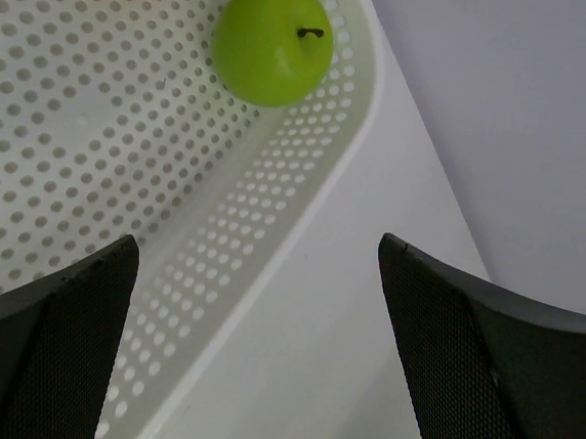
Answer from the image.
In reality, the apple at pixel (273, 39) is 3 in wide.
From the basket at pixel (88, 127) to the apple at pixel (273, 39) it is 5 in.
The range from the camera to the apple at pixel (273, 39) is 10 in.
